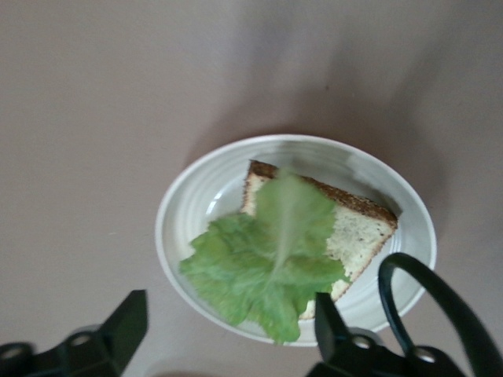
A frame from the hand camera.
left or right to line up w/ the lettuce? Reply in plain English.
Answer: Compared with the jaws, the lettuce is off to the right.
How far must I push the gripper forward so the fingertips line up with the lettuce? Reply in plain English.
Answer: Projected onto the approach axis, the distance from the fingertips to the lettuce comes to 2.9 centimetres.
